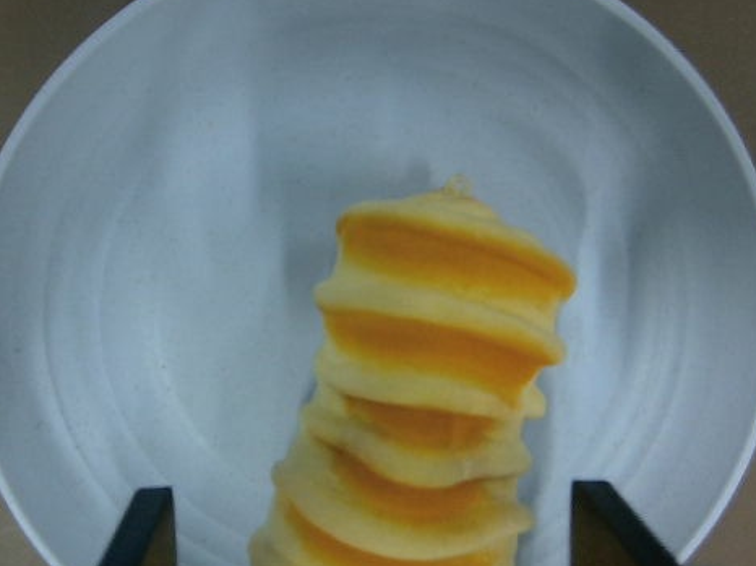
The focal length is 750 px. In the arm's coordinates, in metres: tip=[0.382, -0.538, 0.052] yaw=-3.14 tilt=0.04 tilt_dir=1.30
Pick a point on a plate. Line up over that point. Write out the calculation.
Plate: pixel (318, 72)
Spot straight below the gripper: (367, 503)
Error right in the image ≈ -0.009 m
Error up in the image ≈ 0.094 m
Image right, in the arm's axes = (cos(yaw), sin(yaw)) = (cos(-3.14), sin(-3.14)) = (-1.000, -0.002)
Image up, in the arm's axes = (-sin(yaw), cos(yaw)) = (0.002, -1.000)
Move = error right × image right + error up × image up = -0.009 × (-1.000, -0.002) + 0.094 × (0.002, -1.000) = (0.009, -0.094) m
Target = tip + move = (0.382, -0.538) + (0.009, -0.094) = (0.391, -0.632) m
Length of the move = √(0.009² + (-0.094)²) = 0.094 m
Lined up to begin with (within 0.02 m)? 0.094 ≥ 0.02, so no
